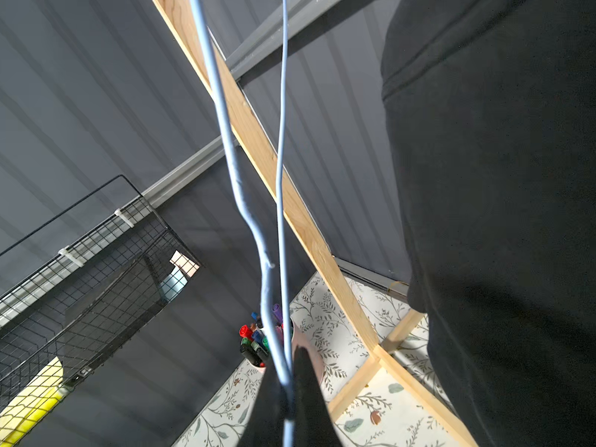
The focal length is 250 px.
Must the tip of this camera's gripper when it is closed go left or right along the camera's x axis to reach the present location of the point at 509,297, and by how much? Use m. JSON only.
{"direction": "right", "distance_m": 0.093}

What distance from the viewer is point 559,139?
0.065 m

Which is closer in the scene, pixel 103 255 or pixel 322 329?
pixel 103 255

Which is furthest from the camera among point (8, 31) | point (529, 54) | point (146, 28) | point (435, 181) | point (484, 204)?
point (146, 28)

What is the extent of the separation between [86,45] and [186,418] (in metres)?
0.676

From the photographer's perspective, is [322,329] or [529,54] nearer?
[529,54]

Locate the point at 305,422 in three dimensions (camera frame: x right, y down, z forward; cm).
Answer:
(0.2, 4.5, 6.1)

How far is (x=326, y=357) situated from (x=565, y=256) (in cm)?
44.0

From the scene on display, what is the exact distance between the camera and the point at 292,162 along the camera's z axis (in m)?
0.520

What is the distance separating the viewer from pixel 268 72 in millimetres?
395

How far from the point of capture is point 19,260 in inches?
14.10

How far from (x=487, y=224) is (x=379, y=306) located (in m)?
0.414

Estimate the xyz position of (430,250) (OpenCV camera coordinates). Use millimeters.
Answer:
(77, 15, 148)

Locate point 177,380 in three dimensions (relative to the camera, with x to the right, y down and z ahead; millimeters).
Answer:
(-253, 308, 525)

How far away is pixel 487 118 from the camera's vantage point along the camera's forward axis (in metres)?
0.081

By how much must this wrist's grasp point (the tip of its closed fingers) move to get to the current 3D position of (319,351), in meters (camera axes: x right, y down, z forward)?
(0.042, 0.177, 0.382)

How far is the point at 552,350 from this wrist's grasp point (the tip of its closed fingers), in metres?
0.104

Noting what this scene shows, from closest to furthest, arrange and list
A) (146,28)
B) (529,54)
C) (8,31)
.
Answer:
1. (529,54)
2. (8,31)
3. (146,28)

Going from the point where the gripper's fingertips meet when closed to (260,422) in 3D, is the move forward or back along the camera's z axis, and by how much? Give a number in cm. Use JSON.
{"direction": "back", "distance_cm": 3.4}

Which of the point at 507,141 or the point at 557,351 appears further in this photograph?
the point at 557,351

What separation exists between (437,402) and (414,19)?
1.211 ft

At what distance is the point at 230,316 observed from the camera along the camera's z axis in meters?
0.571

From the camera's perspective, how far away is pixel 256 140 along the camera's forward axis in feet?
0.764

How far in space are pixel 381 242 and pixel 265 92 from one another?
331 millimetres

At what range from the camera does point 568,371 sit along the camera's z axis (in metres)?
0.101

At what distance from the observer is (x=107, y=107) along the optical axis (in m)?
0.392

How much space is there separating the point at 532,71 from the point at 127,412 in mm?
680
